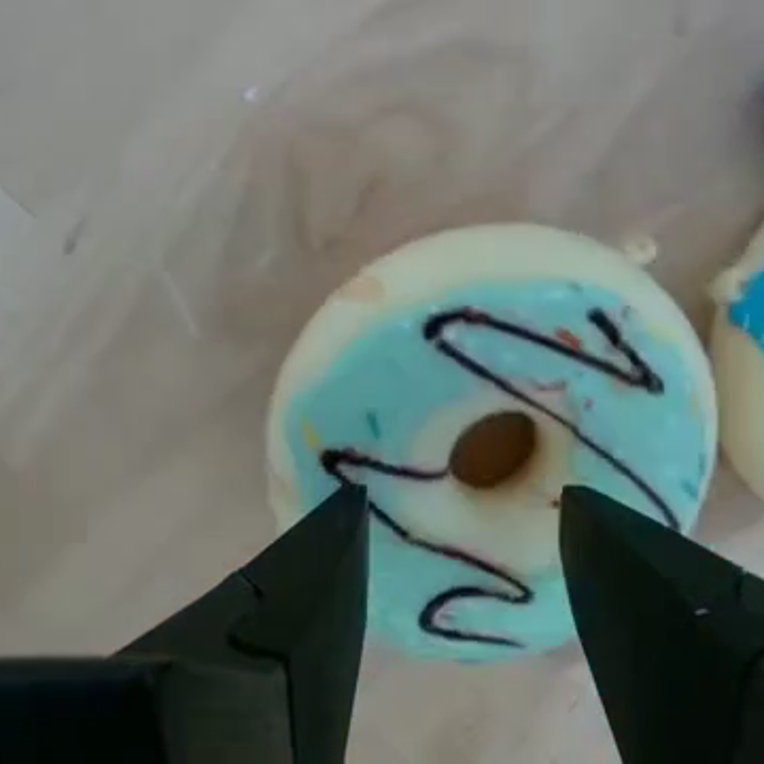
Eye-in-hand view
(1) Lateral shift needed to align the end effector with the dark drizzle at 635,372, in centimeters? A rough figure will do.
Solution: The TCP must translate sideways to align with the dark drizzle at 635,372, by 3 centimeters to the right.
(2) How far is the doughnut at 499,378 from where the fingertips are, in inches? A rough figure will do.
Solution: From the fingertips, the distance to the doughnut at 499,378 comes to 1 inch.
